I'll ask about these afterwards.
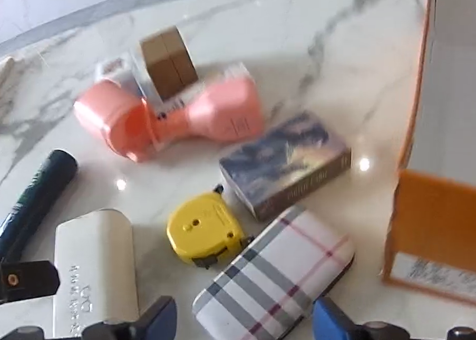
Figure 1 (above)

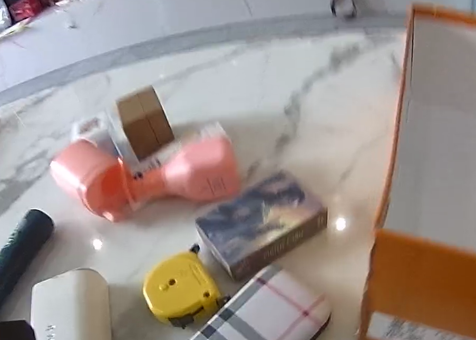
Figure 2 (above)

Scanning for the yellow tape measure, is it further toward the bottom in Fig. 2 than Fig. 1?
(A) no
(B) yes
(B)
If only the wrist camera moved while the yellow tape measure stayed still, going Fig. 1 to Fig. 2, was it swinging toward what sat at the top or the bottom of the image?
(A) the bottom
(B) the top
(B)
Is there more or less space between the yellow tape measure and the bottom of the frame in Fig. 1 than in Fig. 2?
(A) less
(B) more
(B)
